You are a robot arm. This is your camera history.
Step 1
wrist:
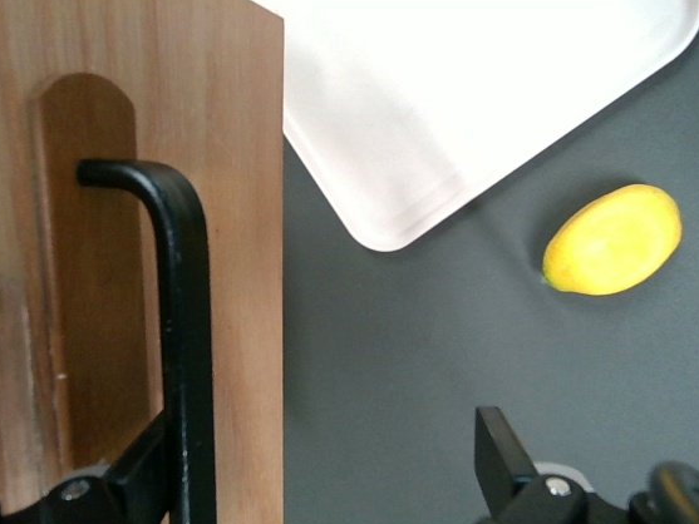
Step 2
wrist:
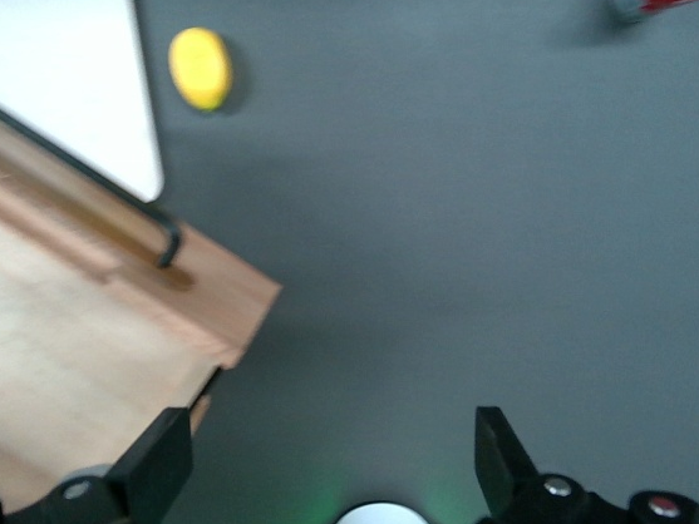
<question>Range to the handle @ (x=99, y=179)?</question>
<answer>12.6 in</answer>
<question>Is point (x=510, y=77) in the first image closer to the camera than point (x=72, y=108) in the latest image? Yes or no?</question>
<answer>Yes</answer>
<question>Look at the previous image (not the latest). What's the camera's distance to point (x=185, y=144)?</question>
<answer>6.4 in</answer>
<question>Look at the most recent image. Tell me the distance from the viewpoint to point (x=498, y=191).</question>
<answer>22.7 in</answer>
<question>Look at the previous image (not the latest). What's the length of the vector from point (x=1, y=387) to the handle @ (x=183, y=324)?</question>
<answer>1.8 in</answer>
